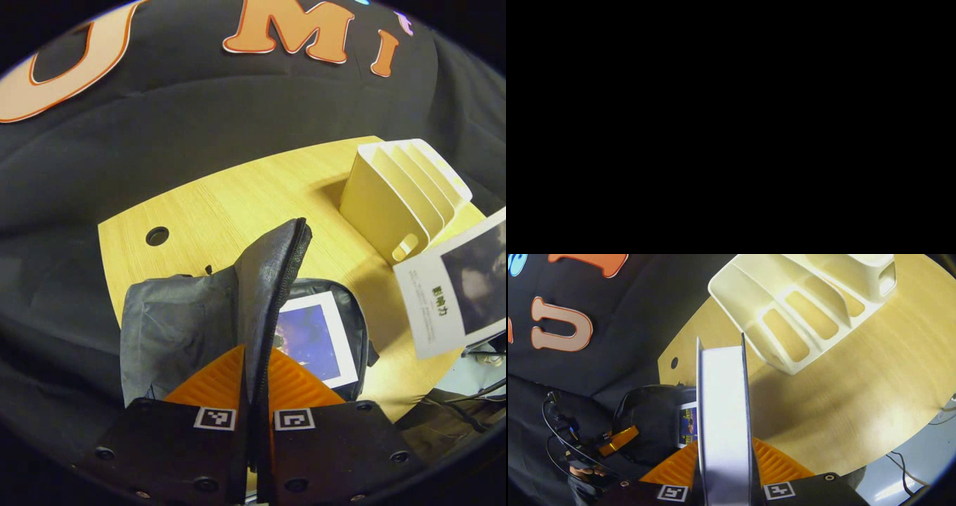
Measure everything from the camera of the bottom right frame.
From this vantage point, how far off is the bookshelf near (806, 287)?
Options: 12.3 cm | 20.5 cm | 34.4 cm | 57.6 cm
34.4 cm
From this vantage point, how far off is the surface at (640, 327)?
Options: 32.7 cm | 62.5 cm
62.5 cm
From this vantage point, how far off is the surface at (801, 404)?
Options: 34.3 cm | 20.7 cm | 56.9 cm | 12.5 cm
34.3 cm
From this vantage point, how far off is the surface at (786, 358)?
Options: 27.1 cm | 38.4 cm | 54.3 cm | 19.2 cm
38.4 cm
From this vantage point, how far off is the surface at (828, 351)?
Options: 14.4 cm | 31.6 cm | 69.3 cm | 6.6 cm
31.6 cm
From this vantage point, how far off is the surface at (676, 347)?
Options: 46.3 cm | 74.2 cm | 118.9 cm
74.2 cm
